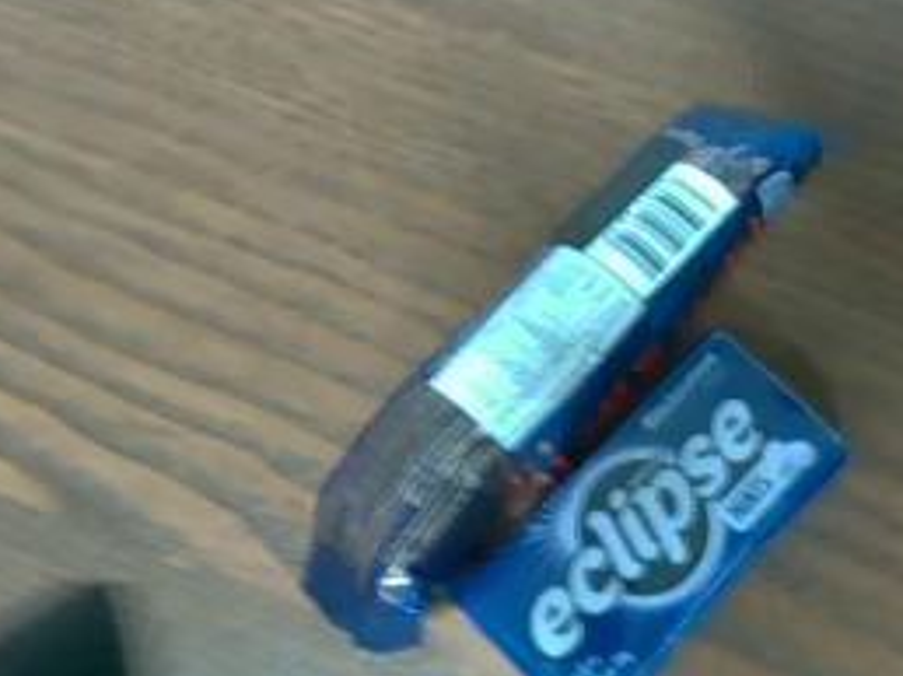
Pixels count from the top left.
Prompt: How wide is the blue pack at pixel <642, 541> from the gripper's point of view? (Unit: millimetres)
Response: 36 millimetres.

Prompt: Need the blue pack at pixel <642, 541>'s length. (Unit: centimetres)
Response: 7.5 centimetres.

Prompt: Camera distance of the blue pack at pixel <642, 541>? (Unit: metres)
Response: 0.220 metres.

